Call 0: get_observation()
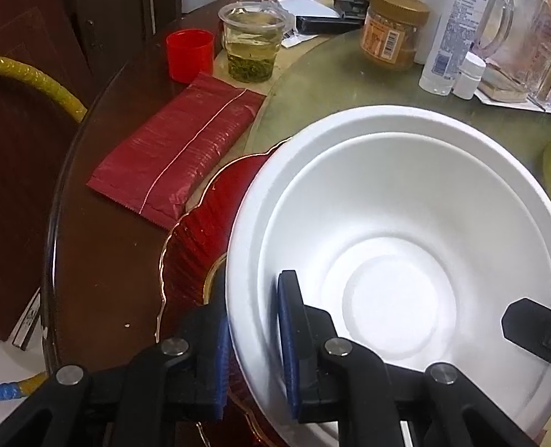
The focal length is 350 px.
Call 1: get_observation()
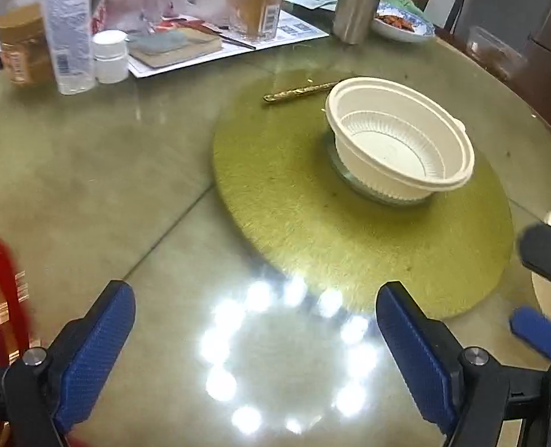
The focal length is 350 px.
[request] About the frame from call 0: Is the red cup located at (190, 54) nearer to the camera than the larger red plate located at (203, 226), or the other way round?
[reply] The larger red plate
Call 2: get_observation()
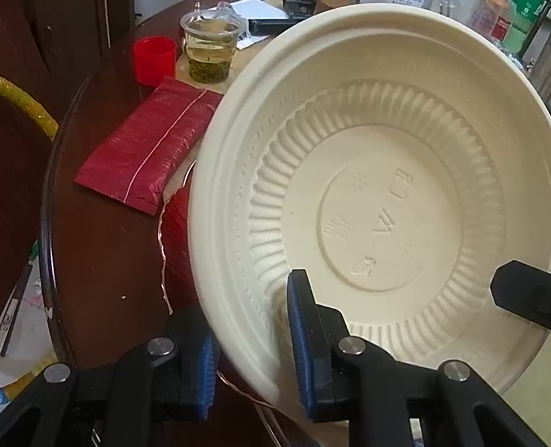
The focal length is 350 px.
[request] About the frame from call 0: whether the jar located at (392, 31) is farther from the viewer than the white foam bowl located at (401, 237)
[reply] Yes
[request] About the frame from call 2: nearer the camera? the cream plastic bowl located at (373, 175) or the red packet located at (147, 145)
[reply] The cream plastic bowl
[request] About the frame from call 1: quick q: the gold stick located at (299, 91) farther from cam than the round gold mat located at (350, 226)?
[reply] Yes
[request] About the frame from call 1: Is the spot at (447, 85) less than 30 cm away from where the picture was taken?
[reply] No
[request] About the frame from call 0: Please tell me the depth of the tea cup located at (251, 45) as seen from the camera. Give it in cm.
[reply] 31.9 cm
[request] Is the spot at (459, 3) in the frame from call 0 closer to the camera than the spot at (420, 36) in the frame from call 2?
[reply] No
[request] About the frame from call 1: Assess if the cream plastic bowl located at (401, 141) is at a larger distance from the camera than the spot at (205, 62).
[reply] No
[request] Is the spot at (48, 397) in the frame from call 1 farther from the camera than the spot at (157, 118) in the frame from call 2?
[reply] No
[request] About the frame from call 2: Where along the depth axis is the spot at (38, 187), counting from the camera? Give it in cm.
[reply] 95.1 cm
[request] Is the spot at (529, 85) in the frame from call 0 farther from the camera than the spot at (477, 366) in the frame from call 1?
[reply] Yes
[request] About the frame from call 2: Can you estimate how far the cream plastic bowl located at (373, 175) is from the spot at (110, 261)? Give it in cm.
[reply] 20.3 cm
